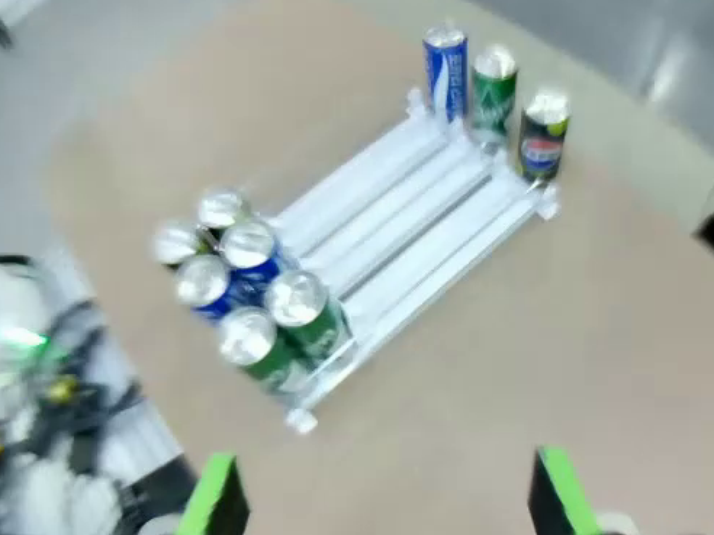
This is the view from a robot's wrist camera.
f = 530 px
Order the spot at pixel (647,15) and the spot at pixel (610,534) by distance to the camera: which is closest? The spot at pixel (610,534).
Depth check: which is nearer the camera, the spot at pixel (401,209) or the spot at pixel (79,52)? The spot at pixel (401,209).
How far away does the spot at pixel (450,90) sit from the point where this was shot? Around 0.62m.
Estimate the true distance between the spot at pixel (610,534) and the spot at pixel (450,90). Around 0.60m.
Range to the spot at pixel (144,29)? Around 2.50m.
